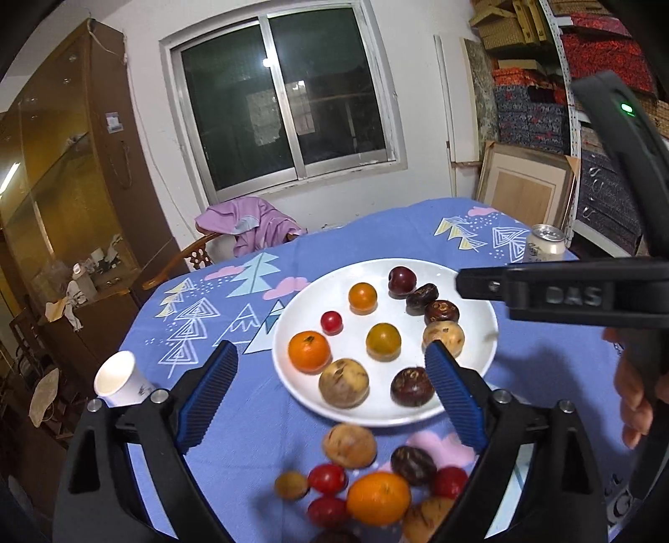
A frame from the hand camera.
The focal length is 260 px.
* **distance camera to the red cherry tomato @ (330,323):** 0.307 m
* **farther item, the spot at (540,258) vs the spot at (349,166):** the spot at (349,166)
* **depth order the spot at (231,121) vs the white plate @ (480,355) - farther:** the spot at (231,121)
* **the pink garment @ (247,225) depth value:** 1.032 m
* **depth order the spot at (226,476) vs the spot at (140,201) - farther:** the spot at (140,201)
